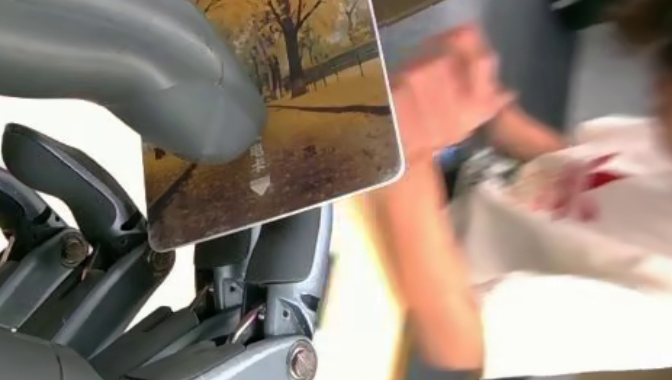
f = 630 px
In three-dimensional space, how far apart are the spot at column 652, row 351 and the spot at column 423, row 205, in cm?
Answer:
33.2cm
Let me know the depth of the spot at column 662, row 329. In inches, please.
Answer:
27.8in
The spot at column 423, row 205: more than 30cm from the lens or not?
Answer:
Yes
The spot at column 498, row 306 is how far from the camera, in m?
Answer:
0.687m
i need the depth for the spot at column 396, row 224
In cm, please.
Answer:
59.7cm
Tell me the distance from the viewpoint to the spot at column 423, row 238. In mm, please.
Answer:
603mm
